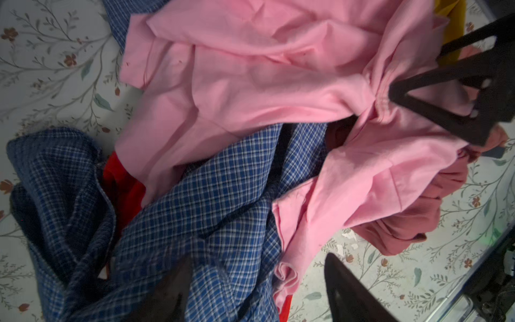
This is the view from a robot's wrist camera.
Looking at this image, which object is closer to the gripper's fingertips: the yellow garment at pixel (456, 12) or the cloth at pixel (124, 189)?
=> The cloth.
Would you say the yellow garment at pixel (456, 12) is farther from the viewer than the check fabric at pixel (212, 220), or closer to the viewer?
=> Farther.
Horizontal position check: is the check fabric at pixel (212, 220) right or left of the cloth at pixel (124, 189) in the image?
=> Right.
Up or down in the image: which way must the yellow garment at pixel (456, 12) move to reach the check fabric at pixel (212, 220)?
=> Down.
